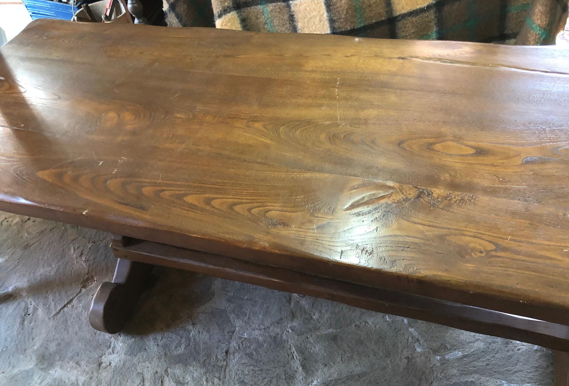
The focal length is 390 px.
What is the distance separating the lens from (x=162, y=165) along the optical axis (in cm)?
71

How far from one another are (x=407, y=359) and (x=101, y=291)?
0.83m

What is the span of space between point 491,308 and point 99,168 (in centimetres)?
68

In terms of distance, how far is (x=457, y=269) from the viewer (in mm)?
533

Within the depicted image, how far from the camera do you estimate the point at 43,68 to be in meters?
0.96

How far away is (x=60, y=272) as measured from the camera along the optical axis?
1.24m

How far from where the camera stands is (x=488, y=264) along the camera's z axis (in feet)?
1.75

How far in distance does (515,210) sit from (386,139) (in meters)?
0.24

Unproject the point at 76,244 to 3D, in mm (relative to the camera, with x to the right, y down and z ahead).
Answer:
(-705, 173, 1313)

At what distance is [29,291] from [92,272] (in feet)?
0.63

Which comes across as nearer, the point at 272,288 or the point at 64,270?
the point at 272,288

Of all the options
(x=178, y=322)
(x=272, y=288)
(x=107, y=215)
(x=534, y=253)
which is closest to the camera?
(x=534, y=253)

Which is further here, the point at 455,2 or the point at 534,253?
the point at 455,2

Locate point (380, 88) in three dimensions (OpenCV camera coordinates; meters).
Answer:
(0.20, -0.22, 0.82)

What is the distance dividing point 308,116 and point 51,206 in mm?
496

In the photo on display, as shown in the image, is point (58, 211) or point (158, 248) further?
point (158, 248)

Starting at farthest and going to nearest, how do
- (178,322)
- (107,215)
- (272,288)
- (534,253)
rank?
(178,322)
(272,288)
(107,215)
(534,253)

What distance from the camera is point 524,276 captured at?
518 mm

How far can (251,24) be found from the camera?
1400 millimetres

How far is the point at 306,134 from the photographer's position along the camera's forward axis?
0.74m

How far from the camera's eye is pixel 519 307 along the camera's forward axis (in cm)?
51

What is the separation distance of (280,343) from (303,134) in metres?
0.61

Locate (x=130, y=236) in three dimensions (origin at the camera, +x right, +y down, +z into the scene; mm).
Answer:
(-263, 74, 660)
